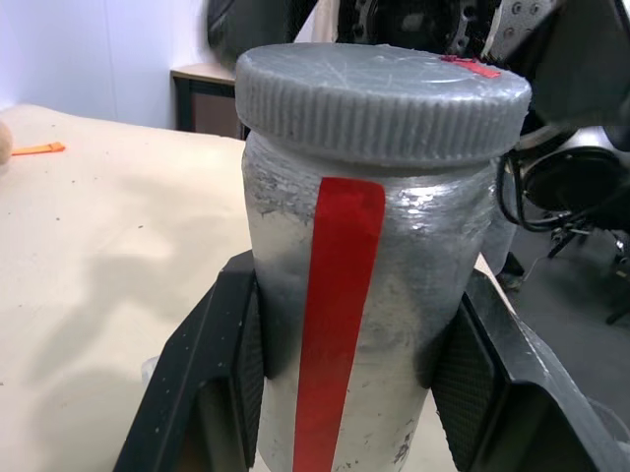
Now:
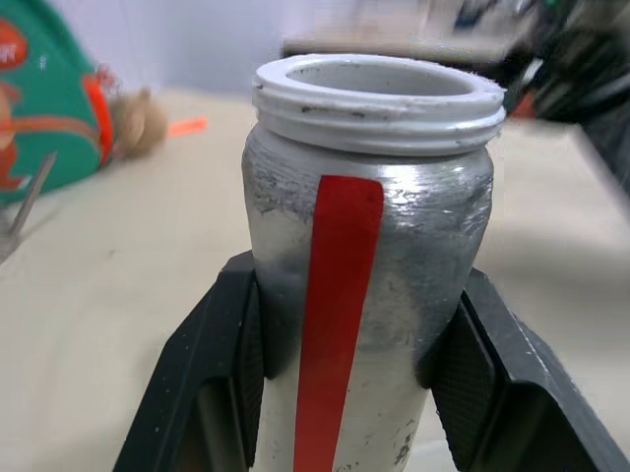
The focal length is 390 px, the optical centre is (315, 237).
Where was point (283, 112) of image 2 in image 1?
moved
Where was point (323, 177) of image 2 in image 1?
moved
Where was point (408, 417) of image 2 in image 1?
on the gripper
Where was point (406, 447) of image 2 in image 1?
on the gripper
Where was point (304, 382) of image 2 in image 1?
on the gripper
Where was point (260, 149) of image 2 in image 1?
on the gripper
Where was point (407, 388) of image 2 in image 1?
on the gripper
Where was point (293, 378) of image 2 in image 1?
on the gripper
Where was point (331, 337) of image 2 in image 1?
on the gripper
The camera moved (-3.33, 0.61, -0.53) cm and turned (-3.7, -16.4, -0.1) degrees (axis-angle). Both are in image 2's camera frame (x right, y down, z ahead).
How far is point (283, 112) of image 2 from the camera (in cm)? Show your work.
Match in image 1: it moved, so can't triangulate
Estimated depth ≈ 5.8 cm
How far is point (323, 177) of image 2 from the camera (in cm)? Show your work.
Match in image 1: it moved, so can't triangulate
Estimated depth ≈ 5.7 cm
